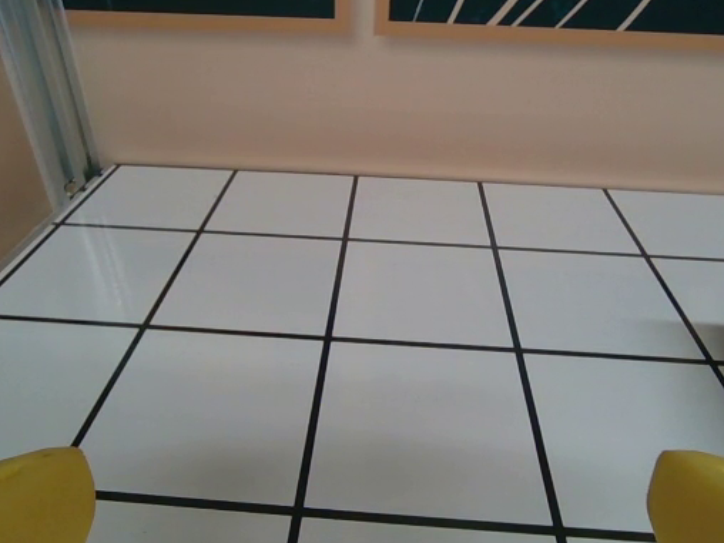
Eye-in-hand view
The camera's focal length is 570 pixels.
Looking from the camera, how much further away is the aluminium post at pixel 52,84 than point 612,359?
=> I'd say 166 millimeters.
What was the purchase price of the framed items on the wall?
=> The photo cannot show that.
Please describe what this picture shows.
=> The picture shows a white tiled surface with dark grout lines against a pale wall, with the lower parts of two light-framed dark panels above, a metallic frame at the left, and two yellow gripper tips at the bottom corners.
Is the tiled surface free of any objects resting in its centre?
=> Yes, it is clear.
How far does point 233,220 lie from the point of view of this shot?
=> Looks like 398 millimeters.
